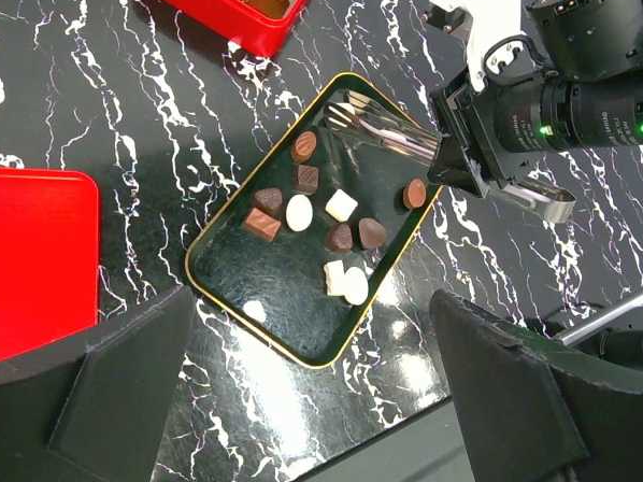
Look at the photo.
How far from the camera would you say point (58, 239) is? -> That's 377 millimetres.
Give me the direct distance from point (301, 86) to point (436, 461). -> Around 452 millimetres.
Estimate the distance between the camera and point (273, 456). -> I'd say 400 millimetres.
Depth estimate for point (436, 461), please. -> It's roughly 452 millimetres from the lens.
